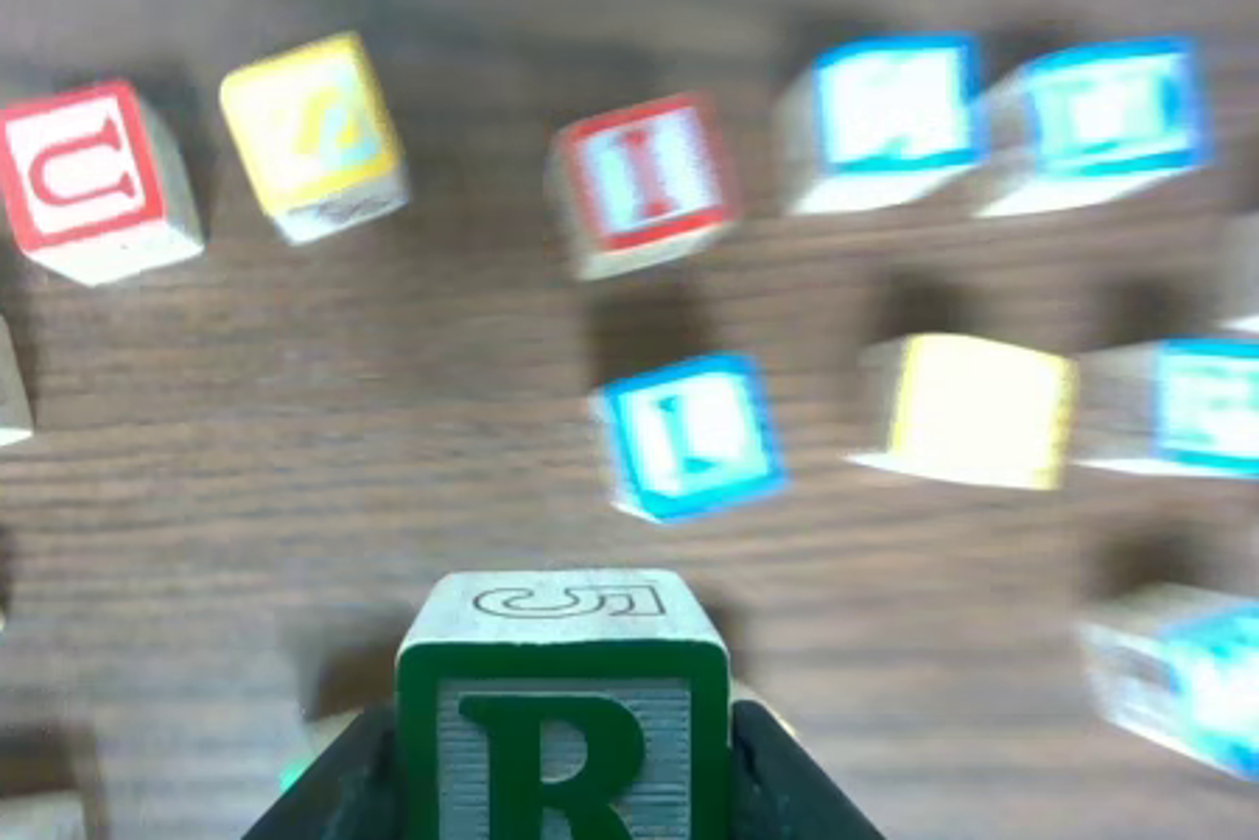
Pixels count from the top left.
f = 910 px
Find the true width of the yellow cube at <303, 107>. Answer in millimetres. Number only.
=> 31
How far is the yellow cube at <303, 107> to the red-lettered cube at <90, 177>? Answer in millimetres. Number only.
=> 46
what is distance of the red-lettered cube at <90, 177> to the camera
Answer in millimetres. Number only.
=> 185
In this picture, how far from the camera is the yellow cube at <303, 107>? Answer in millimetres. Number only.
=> 190
